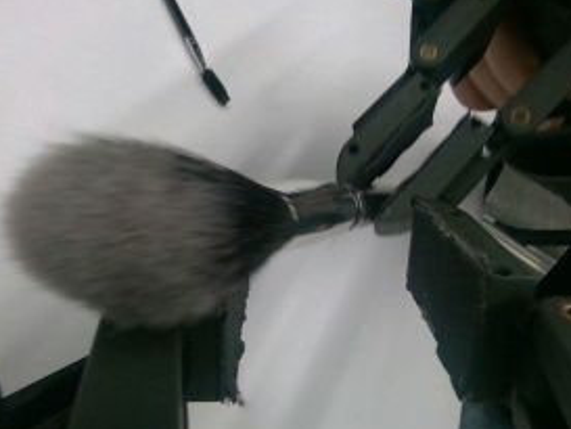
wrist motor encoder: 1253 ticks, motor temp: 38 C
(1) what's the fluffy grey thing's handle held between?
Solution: two dark gripper fingers
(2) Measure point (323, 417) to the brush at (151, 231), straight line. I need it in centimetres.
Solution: 13 cm
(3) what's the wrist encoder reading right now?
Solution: The wrist motor encoder reads 1253 ticks.
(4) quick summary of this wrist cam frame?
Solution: A dark jointed gripper holds a big fluffy grey brush over a white surface, with a small thin black brush lying nearby and part of a hand at the upper right.
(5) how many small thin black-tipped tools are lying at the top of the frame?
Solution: one
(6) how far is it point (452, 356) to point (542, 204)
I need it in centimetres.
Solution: 182 cm
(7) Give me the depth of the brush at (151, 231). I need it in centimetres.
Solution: 7 cm
